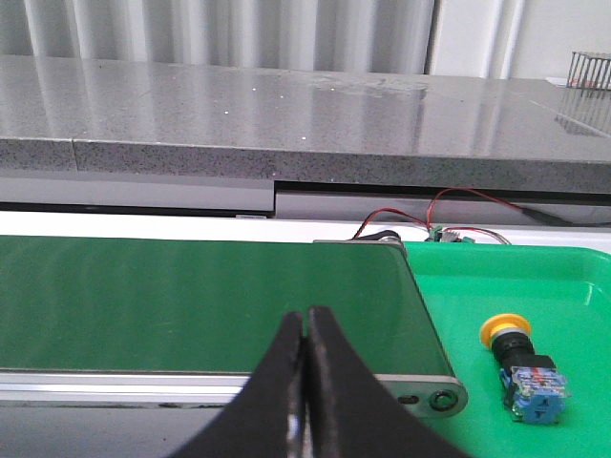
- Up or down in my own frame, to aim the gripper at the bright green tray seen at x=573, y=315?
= down
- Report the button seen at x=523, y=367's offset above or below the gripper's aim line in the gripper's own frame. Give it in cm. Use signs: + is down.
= 13.8
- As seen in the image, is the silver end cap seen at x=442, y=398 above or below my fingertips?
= Below.
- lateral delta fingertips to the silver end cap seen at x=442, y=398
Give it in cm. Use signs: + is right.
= 7.3
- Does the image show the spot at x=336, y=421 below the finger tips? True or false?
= True.
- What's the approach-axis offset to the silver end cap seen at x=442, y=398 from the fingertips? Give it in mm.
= 113
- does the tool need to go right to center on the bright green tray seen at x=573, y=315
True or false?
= True.
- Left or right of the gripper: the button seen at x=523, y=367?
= right
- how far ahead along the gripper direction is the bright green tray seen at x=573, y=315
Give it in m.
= 0.274
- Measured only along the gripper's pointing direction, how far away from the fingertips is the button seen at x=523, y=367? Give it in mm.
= 170
